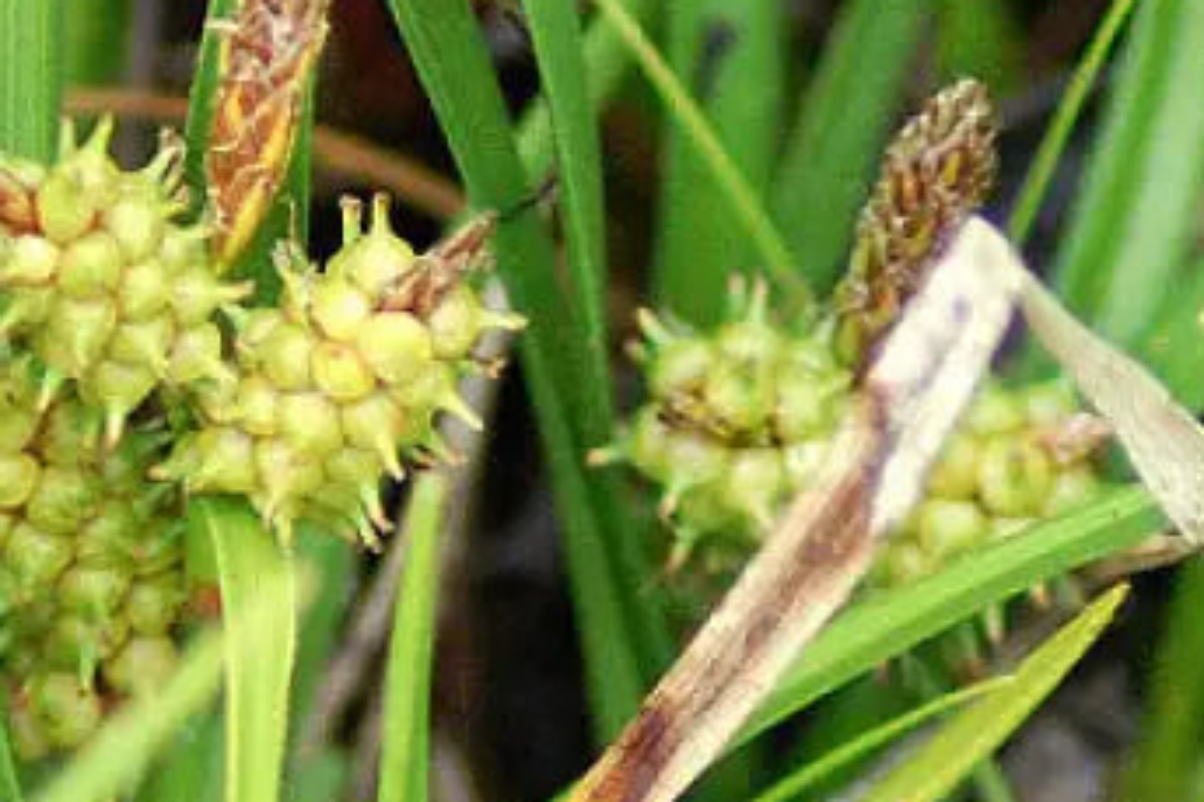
Query: Tell me the distance between the camera and the green seed cluster located at (173, 408).
1. 4.7 cm
2. 9.2 cm
Result: 2.
Query: To pick up the spiky green fruit located at (792, 425), how wide is it across?
Result: 0.6 cm
Query: The spiky green fruit located at (792, 425) — real length?
Result: 1.2 cm
